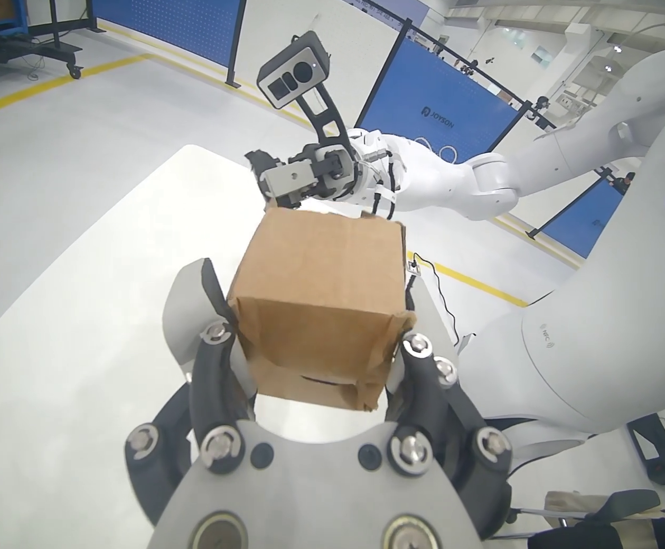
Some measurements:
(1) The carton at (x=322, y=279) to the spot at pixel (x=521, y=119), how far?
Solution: 3.63 metres
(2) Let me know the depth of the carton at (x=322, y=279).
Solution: 0.10 metres
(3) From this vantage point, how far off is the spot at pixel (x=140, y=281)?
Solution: 0.38 metres
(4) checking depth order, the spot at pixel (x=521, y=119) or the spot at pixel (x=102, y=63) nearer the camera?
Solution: The spot at pixel (x=102, y=63)
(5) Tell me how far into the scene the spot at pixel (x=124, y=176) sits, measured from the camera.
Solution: 1.26 metres
